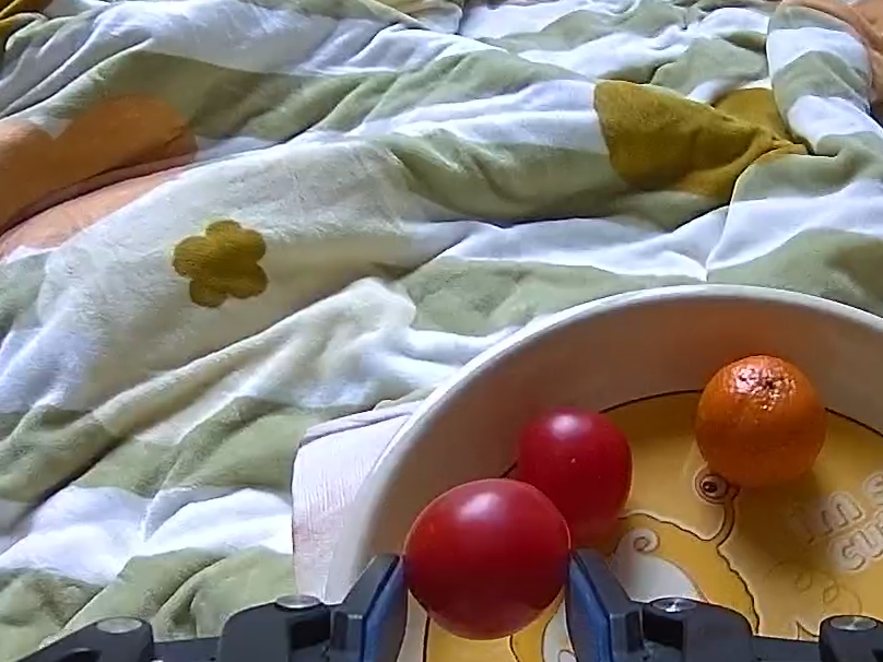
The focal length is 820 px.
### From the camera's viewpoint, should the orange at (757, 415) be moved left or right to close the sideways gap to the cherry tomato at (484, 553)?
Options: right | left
left

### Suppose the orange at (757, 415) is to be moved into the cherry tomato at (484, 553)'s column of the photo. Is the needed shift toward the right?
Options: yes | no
no

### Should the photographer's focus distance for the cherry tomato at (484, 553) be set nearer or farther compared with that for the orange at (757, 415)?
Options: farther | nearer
nearer

